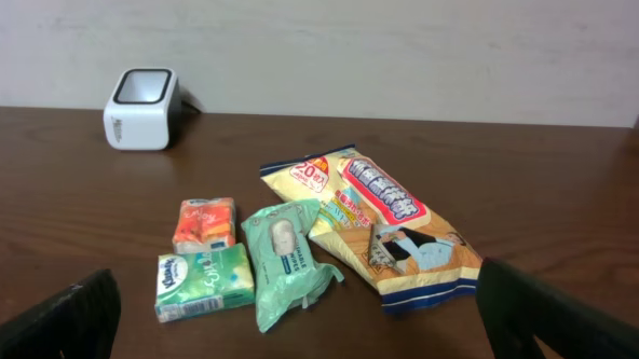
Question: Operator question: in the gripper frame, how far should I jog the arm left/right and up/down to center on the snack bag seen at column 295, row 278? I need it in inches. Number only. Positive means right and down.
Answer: [0.1, 4.4]

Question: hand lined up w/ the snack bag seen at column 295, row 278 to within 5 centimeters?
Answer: Nope.

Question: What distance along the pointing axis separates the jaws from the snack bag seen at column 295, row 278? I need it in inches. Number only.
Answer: 5.2

